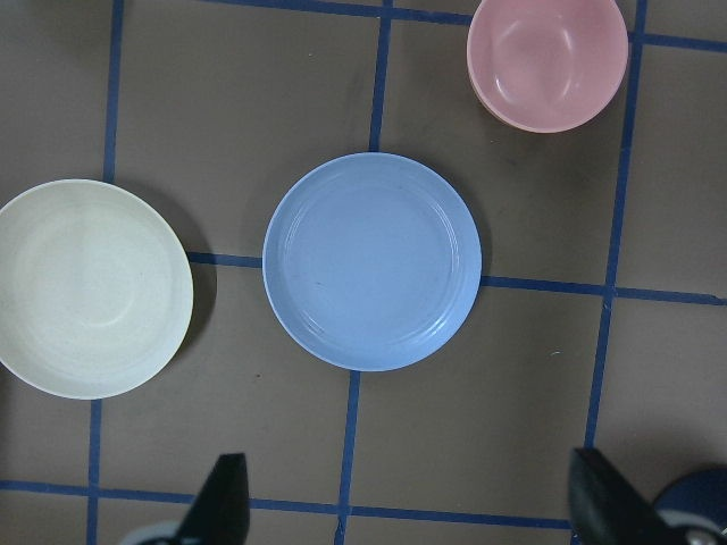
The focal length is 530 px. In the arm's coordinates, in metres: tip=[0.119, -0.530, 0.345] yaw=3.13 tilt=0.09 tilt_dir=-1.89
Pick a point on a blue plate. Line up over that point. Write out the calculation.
Blue plate: at (373, 261)
Where the gripper would land: (370, 324)
Error right in the picture ~ 0.003 m
Error up in the picture ~ 0.060 m
Picture right, in the arm's axes = (cos(yaw), sin(yaw)) = (cos(3.13), sin(3.13)) = (-1.000, 0.012)
Picture up, in the arm's axes = (-sin(yaw), cos(yaw)) = (-0.012, -1.000)
Move = error right * picture right + error up * picture up = 0.003 * (-1.000, 0.012) + 0.060 * (-0.012, -1.000) = (-0.004, -0.060) m
New position = tip + move = (0.119, -0.530) + (-0.004, -0.060) = (0.115, -0.590) m
Distance to move = sqrt((-0.004)**2 + (-0.060)**2) = 0.060 m
Lined up before the move (within 0.02 m)? 0.060 >= 0.02, so no
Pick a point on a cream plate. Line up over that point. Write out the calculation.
Cream plate: at (86, 290)
Where the gripper would land: (370, 324)
Error right in the picture ~ -0.266 m
Error up in the picture ~ 0.039 m
Picture right, in the arm's axes = (cos(yaw), sin(yaw)) = (cos(3.13), sin(3.13)) = (-1.000, 0.012)
Picture up, in the arm's axes = (-sin(yaw), cos(yaw)) = (-0.012, -1.000)
Move = error right * picture right + error up * picture up = -0.266 * (-1.000, 0.012) + 0.039 * (-0.012, -1.000) = (0.266, -0.042) m
New position = tip + move = (0.119, -0.530) + (0.266, -0.042) = (0.385, -0.572) m
Distance to move = sqrt(0.266**2 + (-0.042)**2) = 0.269 m
Lined up before the move (within 0.02 m)? 0.269 >= 0.02, so no
